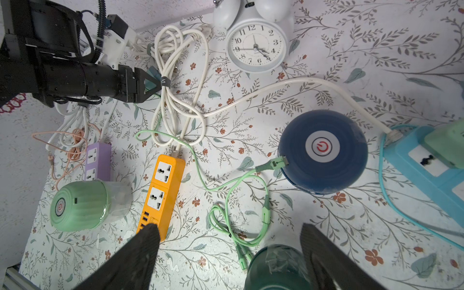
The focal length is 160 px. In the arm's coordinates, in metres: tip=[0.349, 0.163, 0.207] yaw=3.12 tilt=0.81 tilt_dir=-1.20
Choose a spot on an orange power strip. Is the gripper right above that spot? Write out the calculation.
Orange power strip: at (162, 195)
Going straight down, the gripper lands at: (274, 206)
Error right in the picture ≈ -0.213 m
Error up in the picture ≈ 0.011 m
Picture right, in the arm's axes = (cos(yaw), sin(yaw)) = (cos(3.12), sin(3.12)) = (-1.000, 0.022)
Picture up, in the arm's axes = (-sin(yaw), cos(yaw)) = (-0.022, -1.000)
Move = error right × picture right + error up × picture up = -0.213 × (-1.000, 0.022) + 0.011 × (-0.022, -1.000) = (0.213, -0.016) m
New position = tip + move = (0.349, 0.163) + (0.213, -0.016) = (0.562, 0.147) m
Distance to move = √(0.213² + (-0.016)²) = 0.214 m
Lined up (within 0.02 m)? 0.214 ≥ 0.02, so no
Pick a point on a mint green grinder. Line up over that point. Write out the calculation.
Mint green grinder: at (87, 203)
Going straight down, the gripper lands at: (274, 206)
Error right in the picture ≈ -0.319 m
Error up in the picture ≈ -0.002 m
Picture right, in the arm's axes = (cos(yaw), sin(yaw)) = (cos(3.12), sin(3.12)) = (-1.000, 0.022)
Picture up, in the arm's axes = (-sin(yaw), cos(yaw)) = (-0.022, -1.000)
Move = error right × picture right + error up × picture up = -0.319 × (-1.000, 0.022) + (-0.002) × (-0.022, -1.000) = (0.319, -0.005) m
New position = tip + move = (0.349, 0.163) + (0.319, -0.005) = (0.668, 0.158) m
Distance to move = √(0.319² + (-0.005)²) = 0.319 m
Lined up before moving (within 0.02 m)? 0.319 ≥ 0.02, so no
